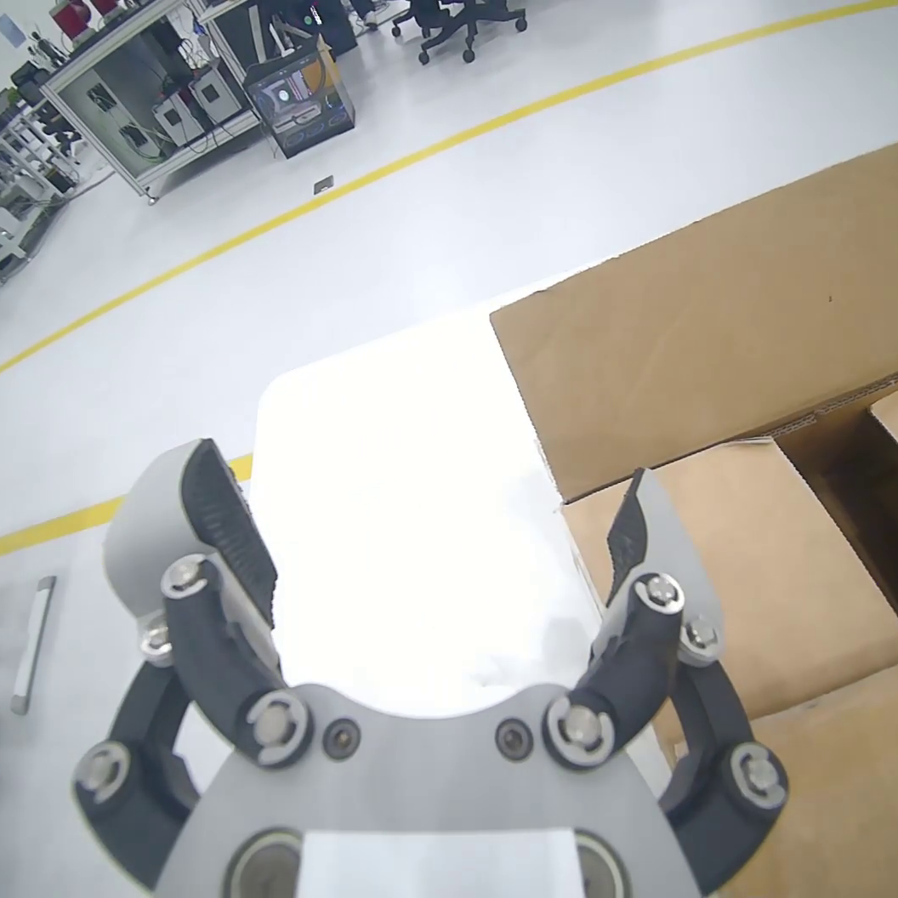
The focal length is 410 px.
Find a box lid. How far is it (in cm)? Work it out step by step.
Location: (839, 279)
Endpoints: (726, 210), (808, 408)
Apparent span = √((808 − 726)² + (408 − 210)²) = 214 px
Actual span ≈ 12.0 cm
Distance = focal length × actual span ÷ apparent span = 410 × 12.0 ÷ 214 = 23.0 cm
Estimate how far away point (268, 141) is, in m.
2.63
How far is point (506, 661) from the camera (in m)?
0.35
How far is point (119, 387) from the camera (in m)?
1.91
